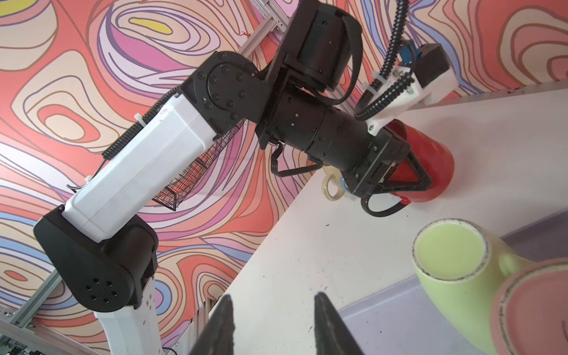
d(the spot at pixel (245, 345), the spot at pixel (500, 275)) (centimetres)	45
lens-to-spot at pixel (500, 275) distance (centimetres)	18
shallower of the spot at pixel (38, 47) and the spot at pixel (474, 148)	spot at pixel (474, 148)
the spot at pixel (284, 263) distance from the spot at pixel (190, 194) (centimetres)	33
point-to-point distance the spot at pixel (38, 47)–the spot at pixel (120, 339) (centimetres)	64
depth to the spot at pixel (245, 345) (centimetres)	47
